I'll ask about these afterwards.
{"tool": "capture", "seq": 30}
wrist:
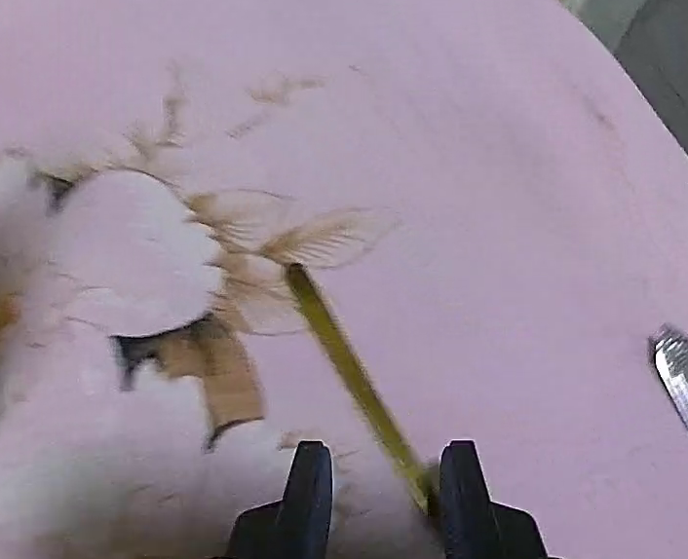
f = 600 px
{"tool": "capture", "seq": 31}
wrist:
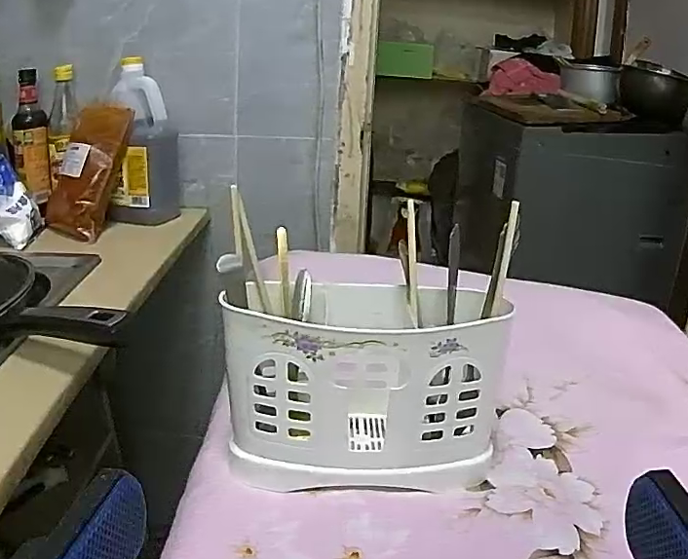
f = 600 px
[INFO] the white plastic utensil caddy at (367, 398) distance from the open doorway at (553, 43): 2028 millimetres.
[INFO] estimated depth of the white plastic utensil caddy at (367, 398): 361 millimetres.
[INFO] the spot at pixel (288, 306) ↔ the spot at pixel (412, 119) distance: 1823 millimetres.
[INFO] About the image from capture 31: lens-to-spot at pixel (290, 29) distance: 857 millimetres.
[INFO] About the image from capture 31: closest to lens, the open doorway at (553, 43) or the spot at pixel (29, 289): The spot at pixel (29, 289).
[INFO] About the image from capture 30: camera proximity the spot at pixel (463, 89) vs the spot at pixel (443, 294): The spot at pixel (443, 294).
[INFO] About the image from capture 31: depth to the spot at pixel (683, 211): 1336 millimetres.
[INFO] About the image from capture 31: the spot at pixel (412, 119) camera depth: 2104 millimetres.
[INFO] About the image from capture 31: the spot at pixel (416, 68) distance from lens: 1966 millimetres.
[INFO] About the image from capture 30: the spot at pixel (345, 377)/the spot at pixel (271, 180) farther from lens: The spot at pixel (271, 180).
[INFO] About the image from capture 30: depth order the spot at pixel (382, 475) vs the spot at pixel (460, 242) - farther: The spot at pixel (460, 242).
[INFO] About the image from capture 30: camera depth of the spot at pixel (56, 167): 153 millimetres.
